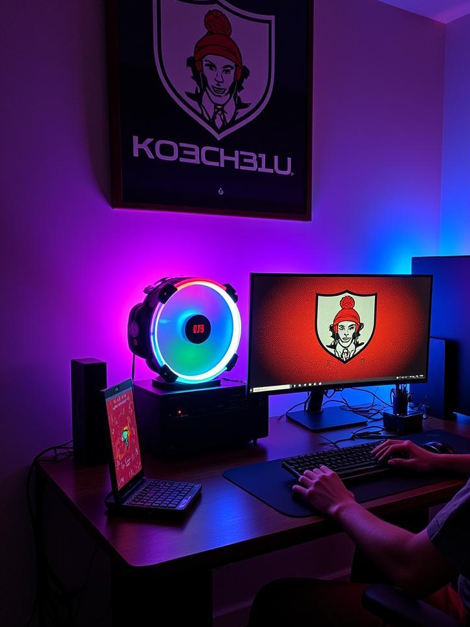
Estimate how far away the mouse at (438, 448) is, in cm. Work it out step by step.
Opposite edges: (422, 445), (454, 450)
True size ≈ 9.2 cm
Size in the image = sqrt((454 - 422)^2 + (450 - 445)^2) = 32 px
Focal length ≈ 590 px
Depth = focal length * true size / size in the image = 590 * 9.2 / 32 = 169.6 cm
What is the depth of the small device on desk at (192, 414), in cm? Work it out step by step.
Opposite edges: (136, 419), (268, 419)
True size ≈ 37.6 cm
Size in the image = 268 - 136 = 132 px
Depth = focal length * true size / size in the image = 590 * 37.6 / 132 = 168.1 cm
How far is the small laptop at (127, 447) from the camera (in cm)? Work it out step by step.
Opposite edges: (128, 379), (129, 515)
True size ≈ 30.8 cm
Size in the image = sqrt((129 - 128)^2 + (515 - 379)^2) = 136 px
Depth = focal length * true size / size in the image = 590 * 30.8 / 136 = 133.6 cm
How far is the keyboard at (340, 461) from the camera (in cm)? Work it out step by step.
Opposite edges: (280, 461), (379, 443)
True size ≈ 25.8 cm
Size in the image = sqrt((379 - 280)^2 + (461 - 443)^2) = 101 px
Depth = focal length * true size / size in the image = 590 * 25.8 / 101 = 150.7 cm
